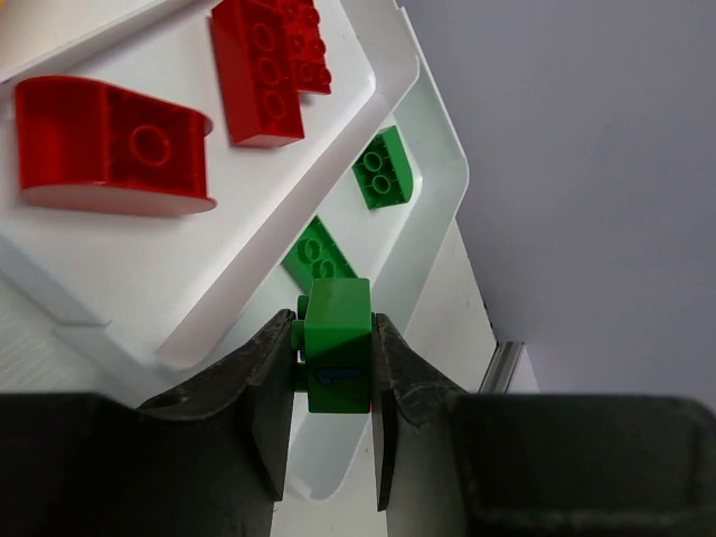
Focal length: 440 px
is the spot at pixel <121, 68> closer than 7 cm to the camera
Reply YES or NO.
NO
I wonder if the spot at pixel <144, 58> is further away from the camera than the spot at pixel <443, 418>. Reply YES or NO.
YES
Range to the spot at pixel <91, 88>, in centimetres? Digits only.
12.8
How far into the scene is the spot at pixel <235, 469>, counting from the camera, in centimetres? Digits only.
6.8
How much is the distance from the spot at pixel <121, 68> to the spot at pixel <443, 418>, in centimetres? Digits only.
19.5
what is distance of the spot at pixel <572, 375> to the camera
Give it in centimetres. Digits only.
54.3
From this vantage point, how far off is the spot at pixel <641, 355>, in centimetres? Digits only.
48.2
